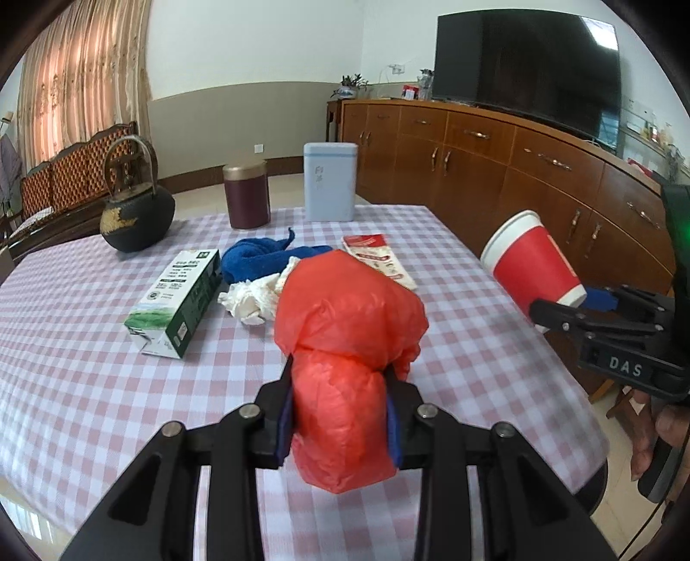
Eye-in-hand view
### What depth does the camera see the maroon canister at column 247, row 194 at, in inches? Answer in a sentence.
Seen from the camera, the maroon canister at column 247, row 194 lies at a depth of 14.0 inches.

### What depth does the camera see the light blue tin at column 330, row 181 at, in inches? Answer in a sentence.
Seen from the camera, the light blue tin at column 330, row 181 lies at a depth of 14.7 inches.

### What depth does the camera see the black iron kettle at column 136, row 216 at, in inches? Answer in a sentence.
Seen from the camera, the black iron kettle at column 136, row 216 lies at a depth of 11.6 inches.

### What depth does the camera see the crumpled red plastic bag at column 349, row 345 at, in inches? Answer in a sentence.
Seen from the camera, the crumpled red plastic bag at column 349, row 345 lies at a depth of 3.8 inches.

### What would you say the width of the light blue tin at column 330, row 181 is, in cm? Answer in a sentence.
The light blue tin at column 330, row 181 has a width of 7.9 centimeters.

